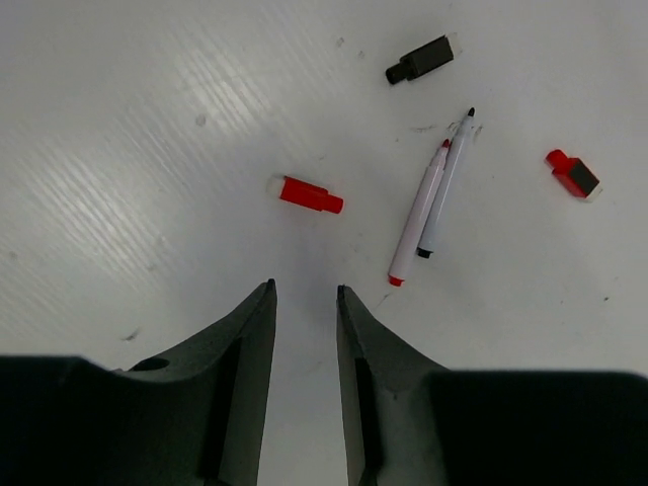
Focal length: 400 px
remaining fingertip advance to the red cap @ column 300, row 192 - 6.9 cm
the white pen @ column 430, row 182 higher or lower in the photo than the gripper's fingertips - higher
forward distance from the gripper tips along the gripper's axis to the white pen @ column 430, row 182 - 8.9 cm
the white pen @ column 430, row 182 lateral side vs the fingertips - right
